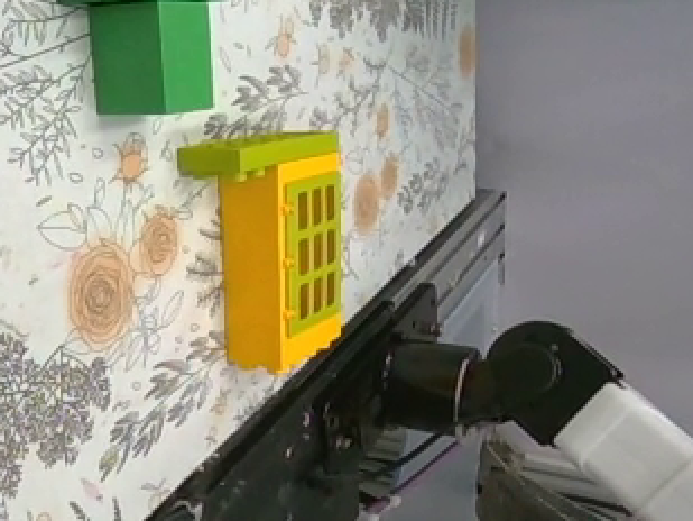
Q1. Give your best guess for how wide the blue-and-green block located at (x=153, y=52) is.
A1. 4.4 cm

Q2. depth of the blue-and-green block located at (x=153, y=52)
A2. 30.8 cm

